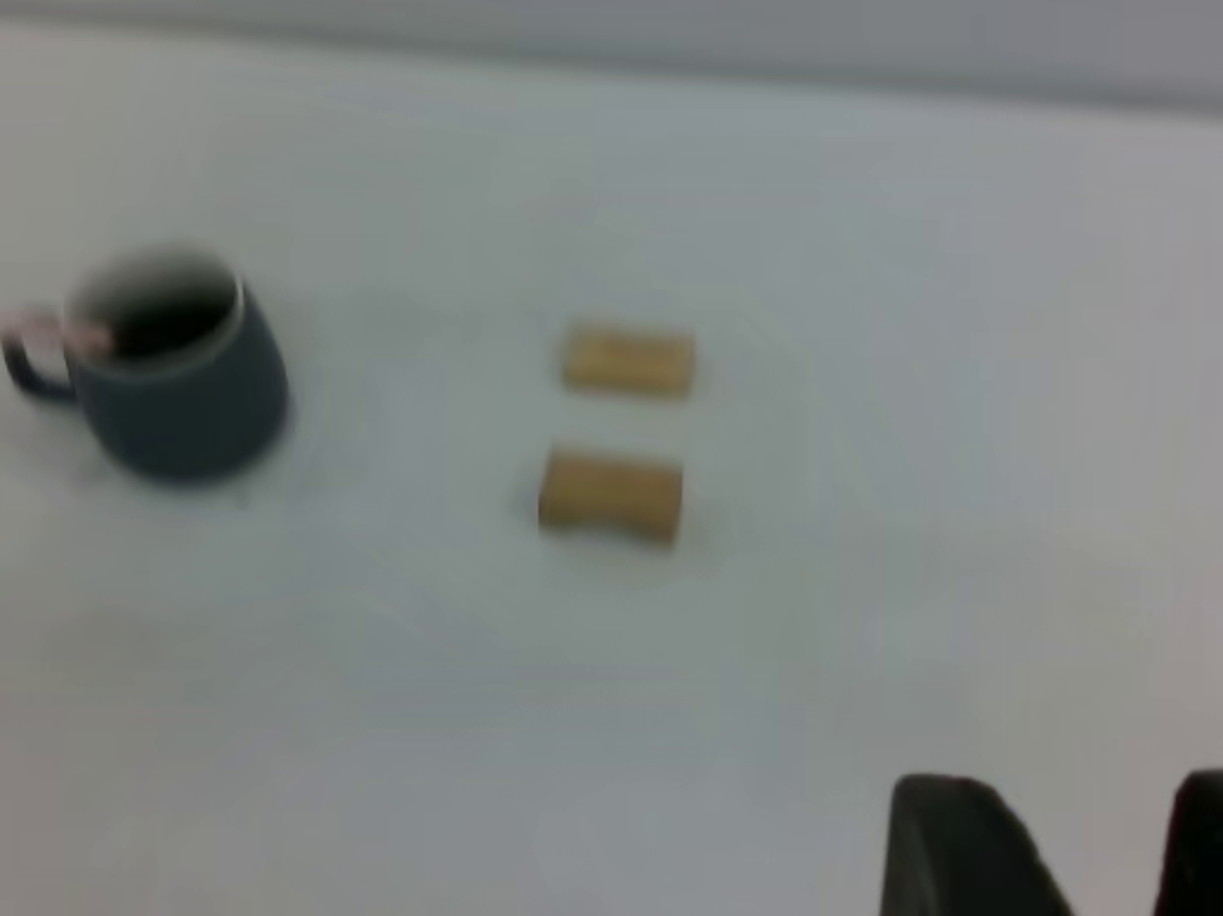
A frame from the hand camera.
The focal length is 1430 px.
Quick one: depth of the cup @ 173,360? -> 63.9 cm
How wide must the gripper open to fit around the cup @ 173,360? -> 8.8 cm
